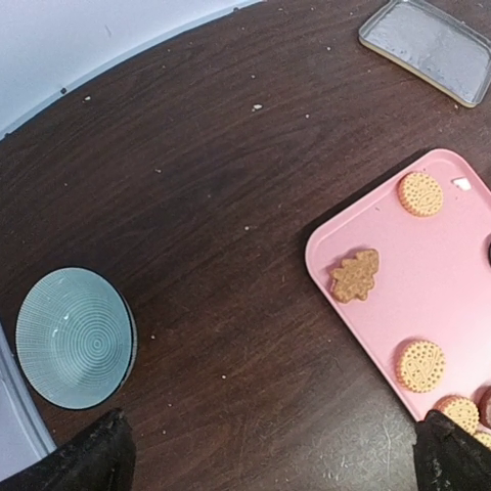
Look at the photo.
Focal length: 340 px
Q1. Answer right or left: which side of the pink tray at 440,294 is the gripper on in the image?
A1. Left.

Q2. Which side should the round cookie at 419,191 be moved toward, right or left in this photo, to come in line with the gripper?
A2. Left.

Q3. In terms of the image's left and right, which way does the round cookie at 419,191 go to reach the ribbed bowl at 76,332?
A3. Left.

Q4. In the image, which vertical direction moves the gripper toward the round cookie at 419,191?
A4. Up.

